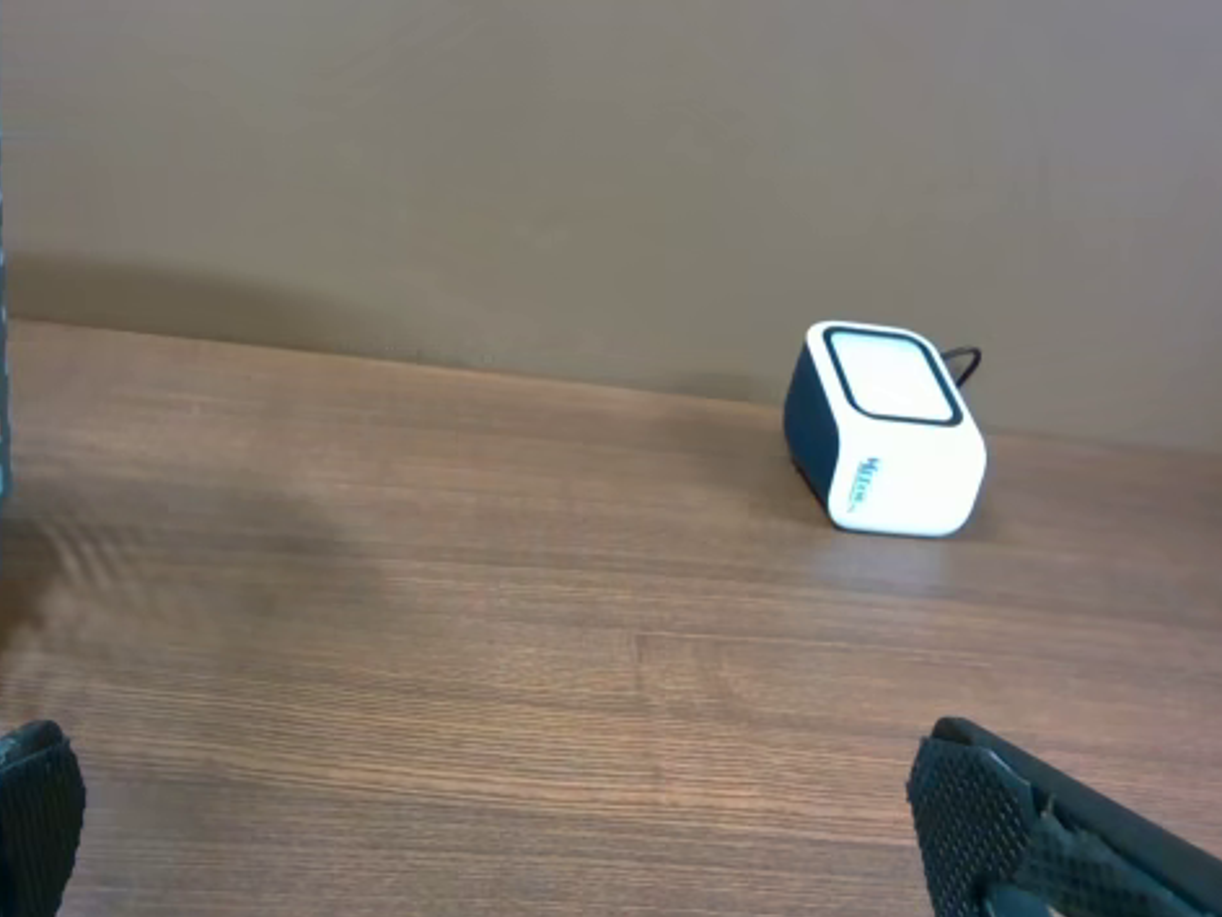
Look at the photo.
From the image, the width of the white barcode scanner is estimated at 11 cm.
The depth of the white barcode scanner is 47 cm.
